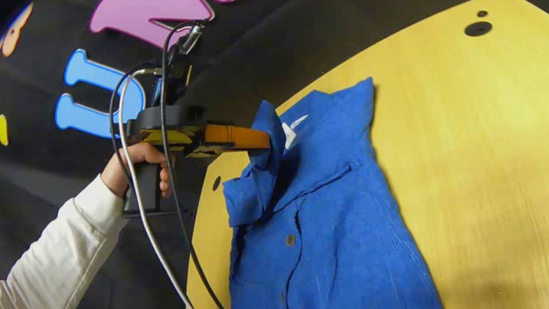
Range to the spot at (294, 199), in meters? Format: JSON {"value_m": 0.492}
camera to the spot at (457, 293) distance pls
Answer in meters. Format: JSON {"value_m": 0.198}
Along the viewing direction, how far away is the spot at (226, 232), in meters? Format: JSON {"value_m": 0.679}
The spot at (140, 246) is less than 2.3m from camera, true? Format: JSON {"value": true}
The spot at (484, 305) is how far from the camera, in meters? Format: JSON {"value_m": 0.169}
